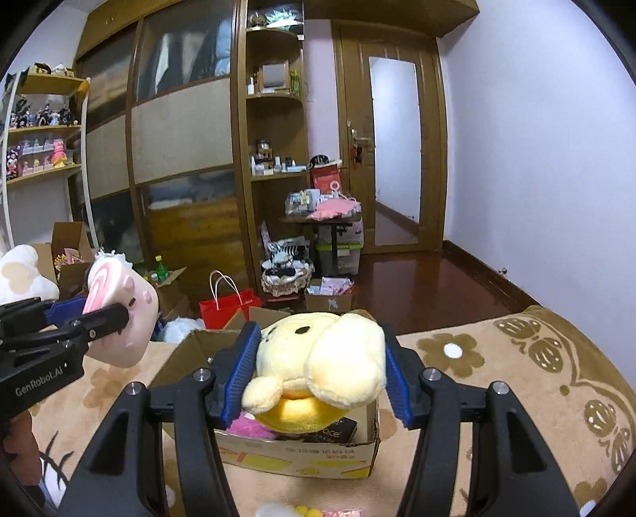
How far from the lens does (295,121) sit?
49.98 inches

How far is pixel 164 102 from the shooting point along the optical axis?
0.919m

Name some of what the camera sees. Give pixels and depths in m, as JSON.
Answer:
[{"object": "cluttered small table", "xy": [329, 222], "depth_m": 1.124}, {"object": "beige flower-patterned carpet", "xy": [497, 374], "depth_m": 0.279}, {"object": "yellow plush dog", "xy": [318, 370], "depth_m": 0.071}]

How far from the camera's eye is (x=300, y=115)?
4.131 ft

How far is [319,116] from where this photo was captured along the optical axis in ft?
5.059

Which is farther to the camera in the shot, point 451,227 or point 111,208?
point 451,227

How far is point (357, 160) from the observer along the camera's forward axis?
168.6 centimetres

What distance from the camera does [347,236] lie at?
1491 millimetres

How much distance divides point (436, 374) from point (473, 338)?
0.393 metres

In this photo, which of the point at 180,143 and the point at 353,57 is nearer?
the point at 180,143

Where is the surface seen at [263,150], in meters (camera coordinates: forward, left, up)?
(1.252, 0.303, 0.639)

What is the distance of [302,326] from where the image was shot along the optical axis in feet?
0.332

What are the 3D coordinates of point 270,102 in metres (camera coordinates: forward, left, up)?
(1.103, 0.255, 0.871)

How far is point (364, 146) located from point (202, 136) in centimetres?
114.3

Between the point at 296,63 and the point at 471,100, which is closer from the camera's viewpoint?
the point at 296,63

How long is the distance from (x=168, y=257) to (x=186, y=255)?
13.6 centimetres

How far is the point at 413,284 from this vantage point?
1.545 meters

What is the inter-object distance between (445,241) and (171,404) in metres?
2.283
